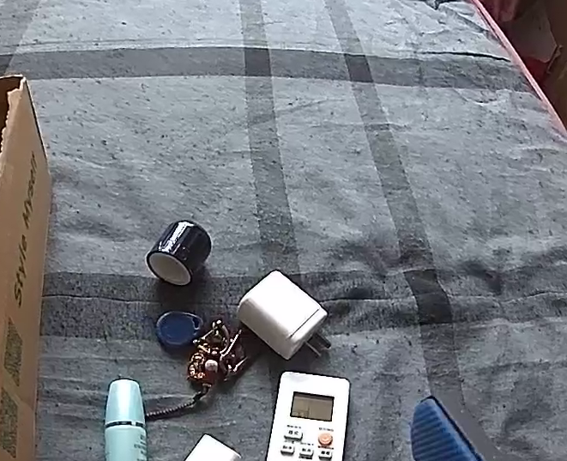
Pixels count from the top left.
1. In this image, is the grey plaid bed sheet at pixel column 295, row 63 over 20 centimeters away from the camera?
Yes
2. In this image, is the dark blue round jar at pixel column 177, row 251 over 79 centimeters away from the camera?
No
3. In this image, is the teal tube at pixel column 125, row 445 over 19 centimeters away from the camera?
Yes
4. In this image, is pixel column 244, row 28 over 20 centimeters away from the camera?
Yes
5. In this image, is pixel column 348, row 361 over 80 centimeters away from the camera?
No
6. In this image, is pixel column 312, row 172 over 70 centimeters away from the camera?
No
